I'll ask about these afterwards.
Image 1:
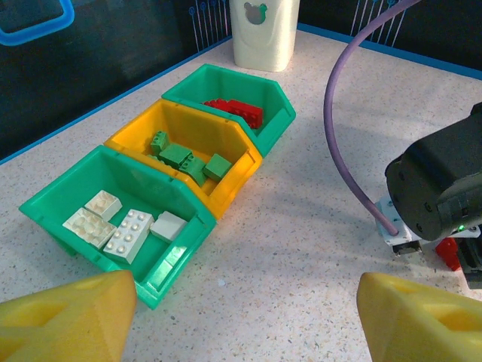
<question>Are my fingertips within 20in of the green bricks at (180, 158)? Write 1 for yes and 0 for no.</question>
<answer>1</answer>
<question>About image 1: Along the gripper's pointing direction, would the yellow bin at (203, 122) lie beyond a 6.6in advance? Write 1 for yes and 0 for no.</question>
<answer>1</answer>
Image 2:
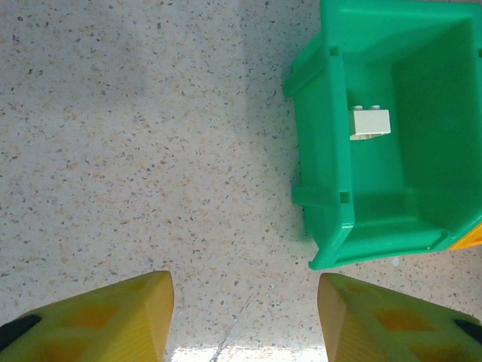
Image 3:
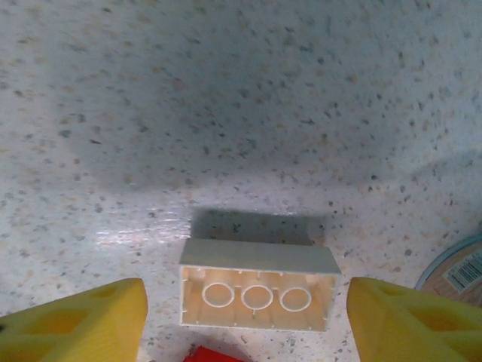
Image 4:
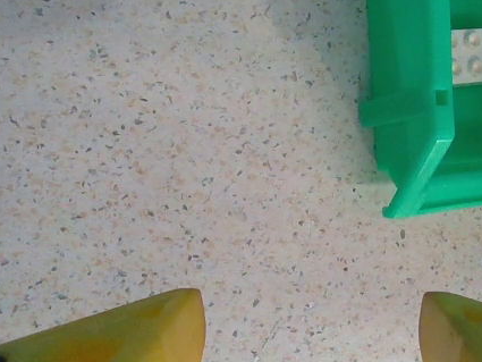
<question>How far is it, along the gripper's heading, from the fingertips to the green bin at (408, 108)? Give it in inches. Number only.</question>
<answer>4.9</answer>
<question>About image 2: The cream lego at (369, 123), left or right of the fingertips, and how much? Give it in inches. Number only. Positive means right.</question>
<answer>3.8</answer>
